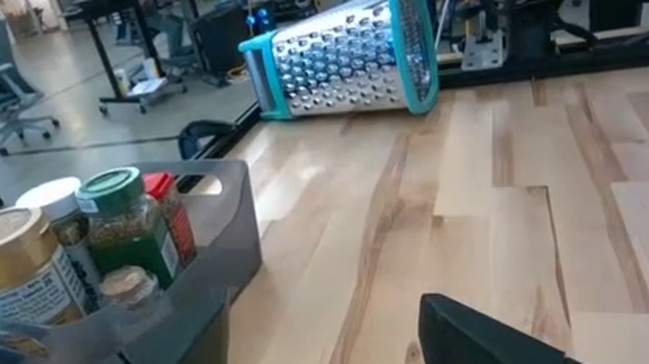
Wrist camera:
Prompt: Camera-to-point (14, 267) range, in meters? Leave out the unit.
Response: 0.267

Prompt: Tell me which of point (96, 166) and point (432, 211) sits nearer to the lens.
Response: point (432, 211)

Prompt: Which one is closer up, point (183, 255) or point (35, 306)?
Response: point (35, 306)

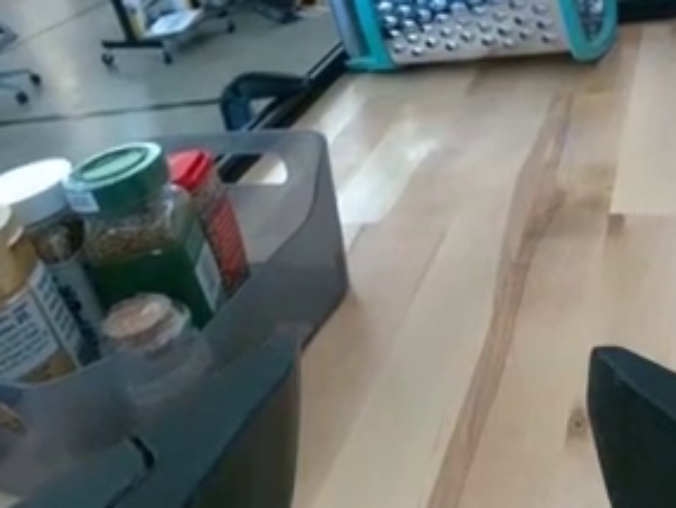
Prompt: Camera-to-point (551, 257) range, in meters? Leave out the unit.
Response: 0.389

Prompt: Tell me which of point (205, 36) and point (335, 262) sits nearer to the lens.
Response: point (335, 262)

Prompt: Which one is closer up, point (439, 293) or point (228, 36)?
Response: point (439, 293)

